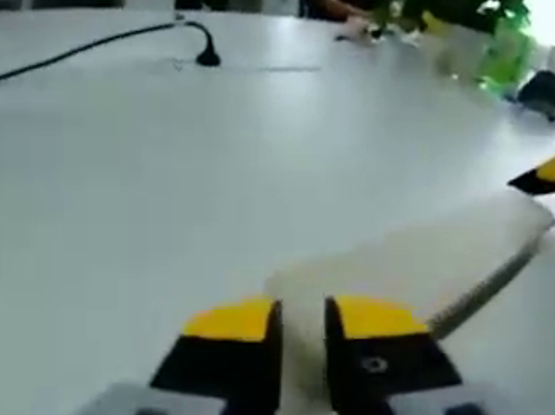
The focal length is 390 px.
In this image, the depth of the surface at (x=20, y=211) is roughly 20 centimeters.
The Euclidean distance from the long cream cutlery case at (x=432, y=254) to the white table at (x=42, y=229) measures 22 centimeters.
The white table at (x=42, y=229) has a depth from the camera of 19 centimeters.
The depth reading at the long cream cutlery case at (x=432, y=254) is 19 centimeters.
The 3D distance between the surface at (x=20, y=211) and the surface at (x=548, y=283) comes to 35 centimeters.
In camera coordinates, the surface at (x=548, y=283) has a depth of 21 centimeters.
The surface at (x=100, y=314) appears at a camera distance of 16 centimeters.
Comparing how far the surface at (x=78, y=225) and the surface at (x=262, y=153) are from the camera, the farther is the surface at (x=262, y=153).
